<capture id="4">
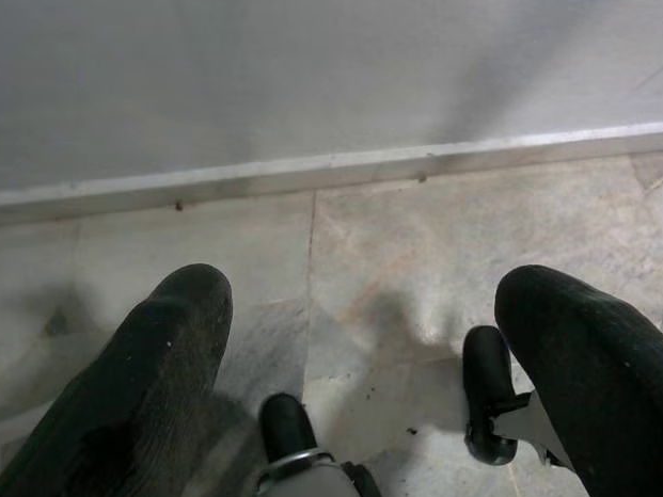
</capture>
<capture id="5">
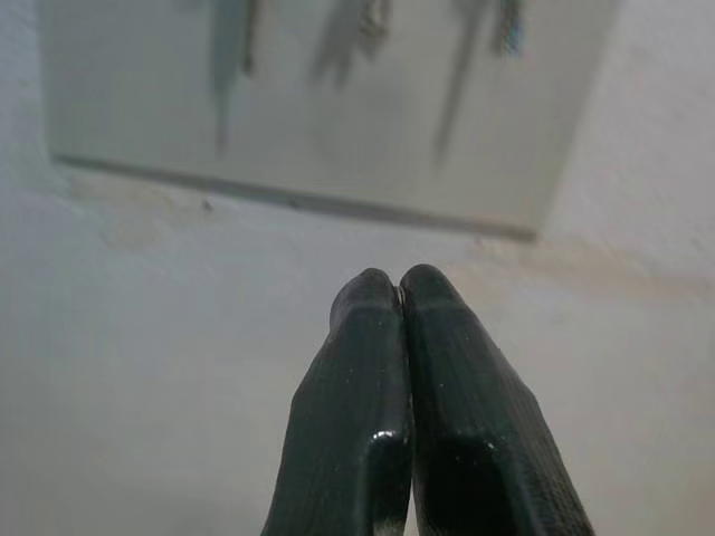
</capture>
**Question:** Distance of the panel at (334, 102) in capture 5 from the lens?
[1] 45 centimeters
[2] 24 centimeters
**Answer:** [2]

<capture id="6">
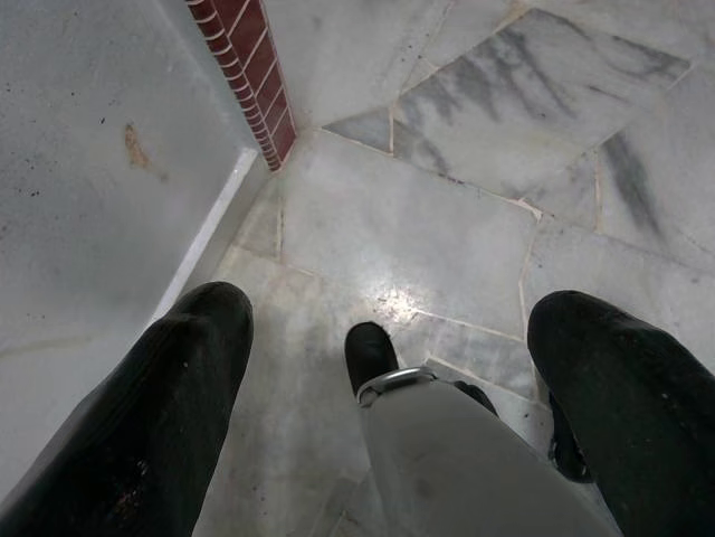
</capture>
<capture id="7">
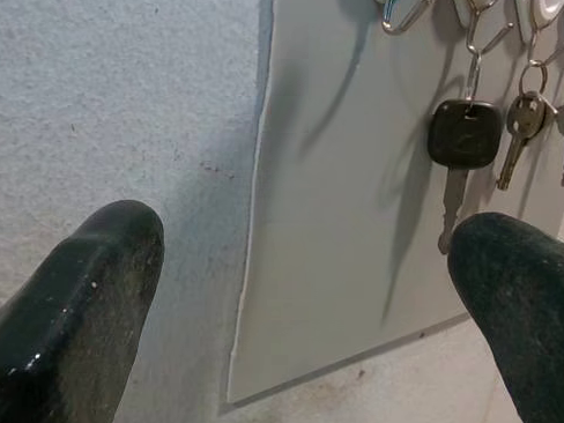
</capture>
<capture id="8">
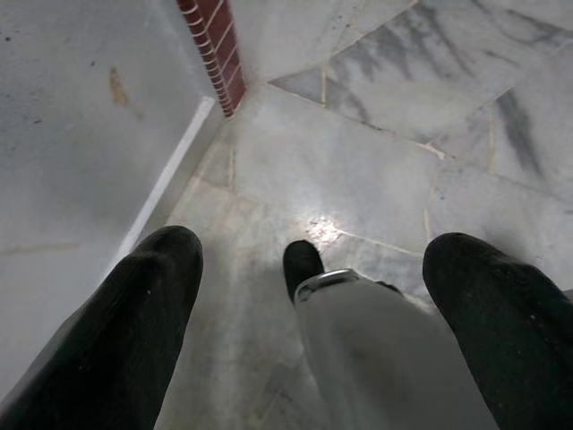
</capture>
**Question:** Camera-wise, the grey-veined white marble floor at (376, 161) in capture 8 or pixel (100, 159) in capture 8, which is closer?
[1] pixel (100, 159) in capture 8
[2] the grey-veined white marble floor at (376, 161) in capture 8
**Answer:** [1]

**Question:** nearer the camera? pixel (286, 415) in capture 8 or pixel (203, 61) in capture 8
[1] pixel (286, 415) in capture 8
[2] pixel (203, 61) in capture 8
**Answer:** [2]

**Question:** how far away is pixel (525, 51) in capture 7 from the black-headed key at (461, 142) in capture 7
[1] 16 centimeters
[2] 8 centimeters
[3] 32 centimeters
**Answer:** [2]

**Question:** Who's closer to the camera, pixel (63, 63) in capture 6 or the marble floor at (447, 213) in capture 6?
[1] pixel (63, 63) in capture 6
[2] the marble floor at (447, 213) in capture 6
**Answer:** [1]

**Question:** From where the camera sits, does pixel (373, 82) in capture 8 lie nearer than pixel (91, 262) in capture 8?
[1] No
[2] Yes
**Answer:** [1]

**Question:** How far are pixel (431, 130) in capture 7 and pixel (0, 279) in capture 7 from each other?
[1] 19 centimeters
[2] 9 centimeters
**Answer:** [1]

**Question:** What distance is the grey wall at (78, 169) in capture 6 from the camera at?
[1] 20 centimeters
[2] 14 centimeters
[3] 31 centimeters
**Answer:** [3]

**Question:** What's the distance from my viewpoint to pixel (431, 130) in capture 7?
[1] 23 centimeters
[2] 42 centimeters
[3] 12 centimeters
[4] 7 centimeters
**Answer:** [1]

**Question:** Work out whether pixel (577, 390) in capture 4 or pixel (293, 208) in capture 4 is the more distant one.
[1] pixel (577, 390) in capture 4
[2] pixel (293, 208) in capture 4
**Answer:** [2]

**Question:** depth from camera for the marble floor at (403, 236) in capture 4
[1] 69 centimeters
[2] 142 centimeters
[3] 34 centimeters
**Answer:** [1]

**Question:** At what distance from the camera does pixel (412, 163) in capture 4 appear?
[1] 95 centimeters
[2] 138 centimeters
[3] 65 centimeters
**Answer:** [3]

